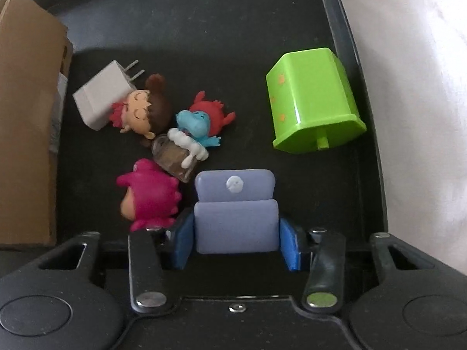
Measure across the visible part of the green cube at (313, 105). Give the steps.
Actual size ≈ 5.9 cm
Edges: (303, 50), (321, 149)
Apparent size = √((321 - 303)² + (149 - 50)²) = 101 px
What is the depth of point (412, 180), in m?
0.164
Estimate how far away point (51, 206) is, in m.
0.195
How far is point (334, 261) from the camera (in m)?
0.073
